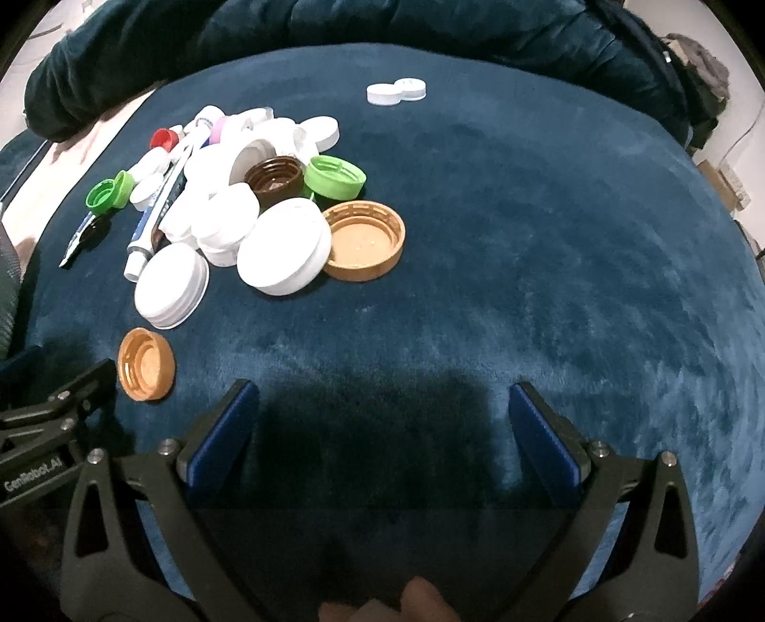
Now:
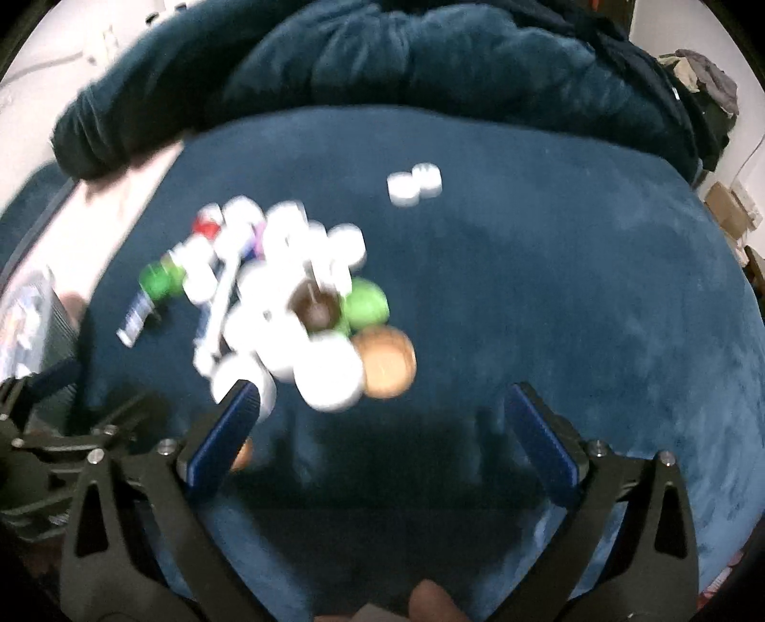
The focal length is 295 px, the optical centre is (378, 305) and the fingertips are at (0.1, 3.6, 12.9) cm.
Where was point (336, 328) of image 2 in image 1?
[298, 197]
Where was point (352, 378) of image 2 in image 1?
[315, 251]
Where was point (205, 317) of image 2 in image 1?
[145, 217]
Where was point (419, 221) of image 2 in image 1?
[401, 116]
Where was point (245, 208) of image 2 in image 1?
[207, 114]
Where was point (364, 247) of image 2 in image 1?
[337, 128]
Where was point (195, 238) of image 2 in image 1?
[151, 151]
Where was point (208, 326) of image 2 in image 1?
[146, 224]
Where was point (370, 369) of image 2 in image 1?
[341, 246]
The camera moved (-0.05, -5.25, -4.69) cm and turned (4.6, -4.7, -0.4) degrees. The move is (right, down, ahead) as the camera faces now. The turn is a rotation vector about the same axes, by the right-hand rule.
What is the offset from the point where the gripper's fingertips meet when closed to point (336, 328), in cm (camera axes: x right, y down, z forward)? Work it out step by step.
Same point in image 1: (298, 197)
Lens distortion: small
Corrected for the turn = (298, 197) rotated by (-4.6, 4.7, 0.4) degrees = (326, 224)
Parallax in y = 224 - 328 = -104 px
Pixels from centre = 224 - 305 = -81 px
Depth = (focal length * move down - pixels from centre * move ahead) / parallax = (295 * (-5.25) - (-81) * (-4.69)) / (-104) = (-1548.75 - 379.89) / (-104) = -1928.64 / (-104) = 18.5 cm
Right of the camera = (x - centre x) * depth / focal length = (336 - 378) * 18.5 / 295 = -2.6 cm
Down from the camera = (y - centre y) * depth / focal length = (328 - 305) * 18.5 / 295 = 1.4 cm
From the fingertips = (right, down, depth) - fingertips = (-2.6, 1.4, 18.5) - (0.1, 3.6, 12.9) = (-2.7, -2.2, 5.6) cm
Would the fingertips close on that exact spot? no
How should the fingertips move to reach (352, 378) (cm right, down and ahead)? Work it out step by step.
Same point in image 1: (315, 251)
Lens distortion: small
Corrected for the turn = (315, 251) rotated by (-4.6, 4.7, 0.4) degrees = (341, 275)
Parallax in y = 275 - 378 = -103 px
Pixels from centre = 275 - 305 = -30 px
Depth = (focal length * move down - pixels from centre * move ahead) / parallax = (295 * (-5.25) - (-30) * (-4.69)) / (-103) = (-1548.75 - 140.7) / (-103) = -1689.45 / (-103) = 16.4 cm
Right of the camera ~ -1.5 cm
Down from the camera ~ 4.2 cm
From the fingertips = (right, down, depth) - fingertips = (-1.5, 4.2, 16.4) - (0.1, 3.6, 12.9) = (-1.6, 0.6, 3.5) cm
Would the fingertips close on that exact spot? no
